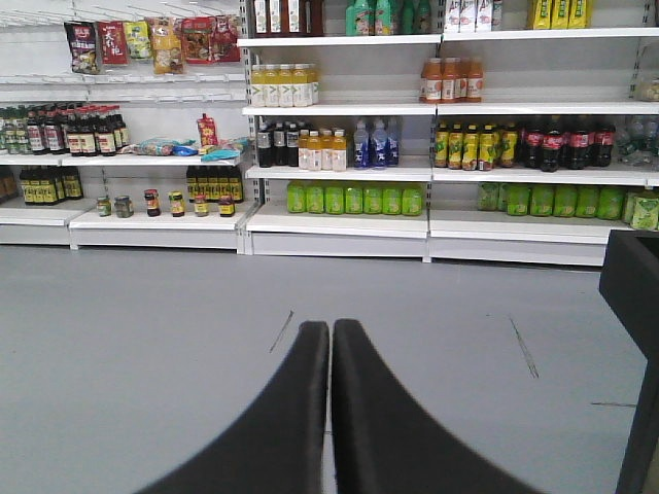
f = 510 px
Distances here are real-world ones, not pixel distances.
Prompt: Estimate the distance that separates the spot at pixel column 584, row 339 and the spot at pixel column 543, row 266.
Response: 1.9ft

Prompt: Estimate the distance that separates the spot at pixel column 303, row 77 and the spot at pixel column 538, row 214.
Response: 4.2ft

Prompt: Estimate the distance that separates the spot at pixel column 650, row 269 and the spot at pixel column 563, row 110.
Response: 5.7ft

